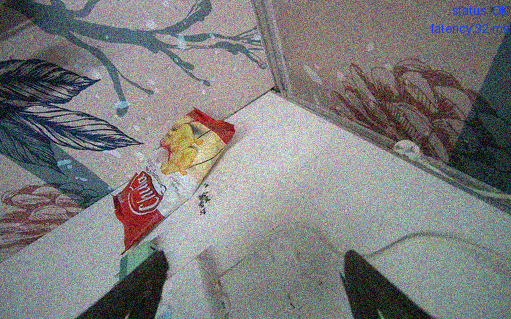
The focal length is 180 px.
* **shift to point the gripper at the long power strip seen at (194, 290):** Left 6.7 cm / down 12.9 cm.
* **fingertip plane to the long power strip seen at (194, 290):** 5.6 cm.
